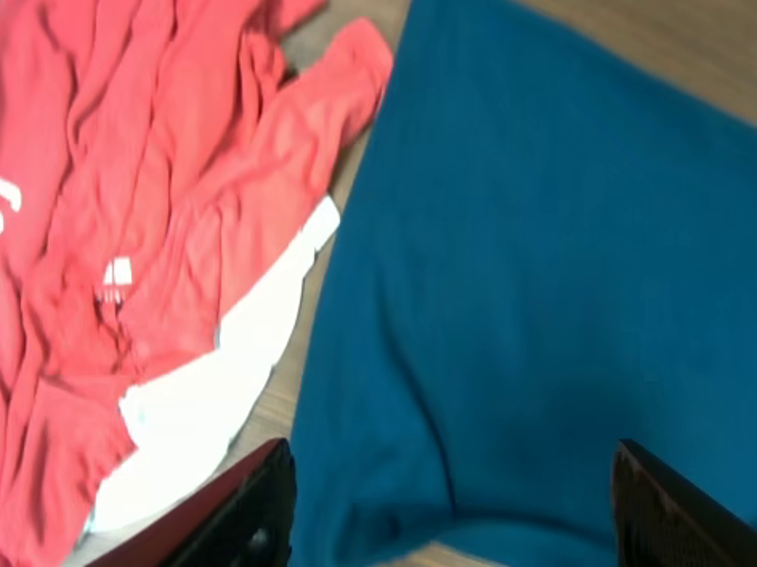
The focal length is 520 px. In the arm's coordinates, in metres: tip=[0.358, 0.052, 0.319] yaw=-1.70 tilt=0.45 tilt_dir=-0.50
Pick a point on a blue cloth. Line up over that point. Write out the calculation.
Blue cloth: pixel (618, 276)
Going straight down, the gripper lands at: (382, 306)
Offset right in the picture ≈ 0.206 m
Offset up in the picture ≈ 0.025 m
Picture right, in the arm's axes = (cos(yaw), sin(yaw)) = (cos(-1.70), sin(-1.70)) = (-0.129, -0.992)
Picture up, in the arm's axes = (-sin(yaw), cos(yaw)) = (0.992, -0.129)
Move = offset right · picture right + offset up · picture up = 0.206 · (-0.129, -0.992) + 0.025 · (0.992, -0.129) = (-0.002, -0.208) m
New position = tip + move = (0.358, 0.052) + (-0.002, -0.208) = (0.356, -0.156) m
Distance to move = √((-0.002)² + (-0.208)²) = 0.208 m
Lined up before moving (within 0.02 m)? 0.208 ≥ 0.02, so no
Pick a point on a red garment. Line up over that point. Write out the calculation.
Red garment: pixel (151, 156)
Going straight down, the gripper lands at: (382, 306)
Offset right in the picture ≈ -0.161 m
Offset up in the picture ≈ 0.108 m
Picture right, in the arm's axes = (cos(yaw), sin(yaw)) = (cos(-1.70), sin(-1.70)) = (-0.129, -0.992)
Picture up, in the arm's axes = (-sin(yaw), cos(yaw)) = (0.992, -0.129)
Move = offset right · picture right + offset up · picture up = -0.161 · (-0.129, -0.992) + 0.108 · (0.992, -0.129) = (0.128, 0.146) m
New position = tip + move = (0.358, 0.052) + (0.128, 0.146) = (0.486, 0.198) m
Distance to move = √(0.128² + 0.146²) = 0.194 m
Lined up before moving (within 0.02 m)? 0.194 ≥ 0.02, so no
